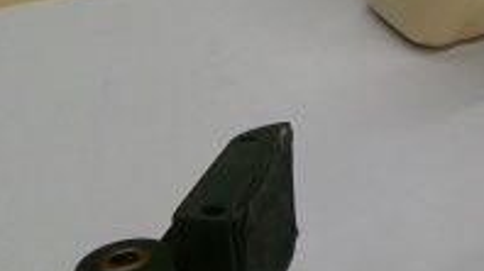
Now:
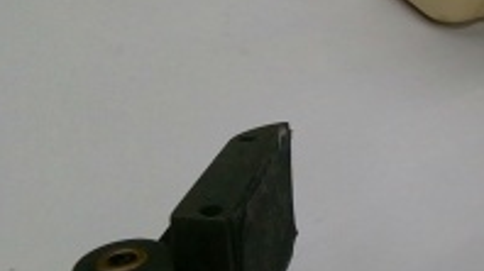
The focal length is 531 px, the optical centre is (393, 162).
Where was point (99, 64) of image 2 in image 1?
[84, 98]
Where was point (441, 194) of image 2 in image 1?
[421, 221]
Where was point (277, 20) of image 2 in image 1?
[261, 48]
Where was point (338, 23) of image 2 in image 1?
[322, 49]
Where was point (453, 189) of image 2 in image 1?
[433, 216]
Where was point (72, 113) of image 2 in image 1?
[56, 148]
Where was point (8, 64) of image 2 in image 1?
out of view
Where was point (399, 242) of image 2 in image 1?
out of view
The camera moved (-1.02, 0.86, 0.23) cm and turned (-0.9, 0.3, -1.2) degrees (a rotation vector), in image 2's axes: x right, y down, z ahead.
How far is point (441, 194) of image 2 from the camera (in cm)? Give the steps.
In image 1: (421, 221)
Lens distortion: small
With the camera's turn undone = (421, 221) rotated by (0.9, -0.3, 1.2) degrees = (417, 213)
Parallax in x = 417 - 441 = -24 px
Pixels from centre = 417 - 393 = 24 px
Depth = (focal length * move right - pixels from centre * move ahead) / parallax = (531 * (-1.02) - 24 * 0.23) / (-24) = (-541.62 - 5.52) / (-24) = -547.14 / (-24) = 22.8 cm
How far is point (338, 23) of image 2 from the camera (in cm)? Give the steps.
In image 1: (322, 49)
Lens distortion: small
With the camera's turn undone = (322, 49) rotated by (0.9, -0.3, 1.2) degrees = (321, 39)
Parallax in x = 321 - 338 = -17 px
Pixels from centre = 321 - 393 = -72 px
Depth = (focal length * move right - pixels from centre * move ahead) / parallax = (531 * (-1.02) - (-72) * 0.23) / (-17) = (-541.62 - (-16.56)) / (-17) = -525.06 / (-17) = 30.9 cm
